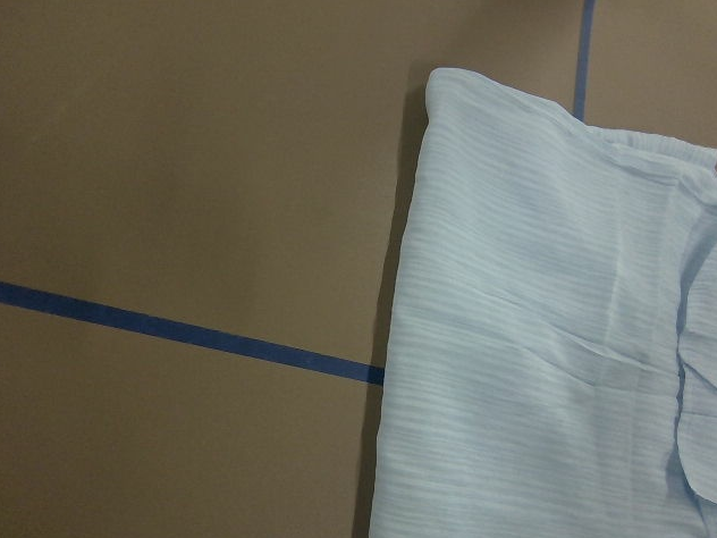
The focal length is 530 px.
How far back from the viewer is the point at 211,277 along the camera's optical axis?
28.5 cm

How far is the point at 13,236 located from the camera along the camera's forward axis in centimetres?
25.9

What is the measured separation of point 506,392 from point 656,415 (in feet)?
0.37

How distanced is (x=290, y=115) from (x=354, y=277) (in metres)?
0.11

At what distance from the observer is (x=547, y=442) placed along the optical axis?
327 mm

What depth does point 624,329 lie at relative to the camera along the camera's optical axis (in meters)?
0.36

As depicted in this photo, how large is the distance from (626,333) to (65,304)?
0.34 m

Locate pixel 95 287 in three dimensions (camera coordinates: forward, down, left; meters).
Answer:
(0.266, 0.009, 0.132)

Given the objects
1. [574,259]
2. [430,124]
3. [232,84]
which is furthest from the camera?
[574,259]

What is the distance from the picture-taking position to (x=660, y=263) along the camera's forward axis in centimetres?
39.0

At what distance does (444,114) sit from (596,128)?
131mm

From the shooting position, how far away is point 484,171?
358mm

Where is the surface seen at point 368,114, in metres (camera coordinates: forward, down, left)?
(0.338, -0.099, -0.006)

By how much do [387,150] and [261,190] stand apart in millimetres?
87

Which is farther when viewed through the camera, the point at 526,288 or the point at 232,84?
the point at 526,288

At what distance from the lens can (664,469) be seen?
352 mm

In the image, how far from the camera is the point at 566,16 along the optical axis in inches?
16.17

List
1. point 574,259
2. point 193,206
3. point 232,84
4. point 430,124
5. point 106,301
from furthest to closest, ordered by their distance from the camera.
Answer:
point 574,259
point 430,124
point 232,84
point 193,206
point 106,301

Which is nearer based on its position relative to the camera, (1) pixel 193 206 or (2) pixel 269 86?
(1) pixel 193 206

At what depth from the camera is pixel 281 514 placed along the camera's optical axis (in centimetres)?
27.1

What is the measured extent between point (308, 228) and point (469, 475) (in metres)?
0.17

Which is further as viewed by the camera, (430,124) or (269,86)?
(430,124)

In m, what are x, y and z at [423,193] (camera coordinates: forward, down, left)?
(0.334, -0.048, -0.041)
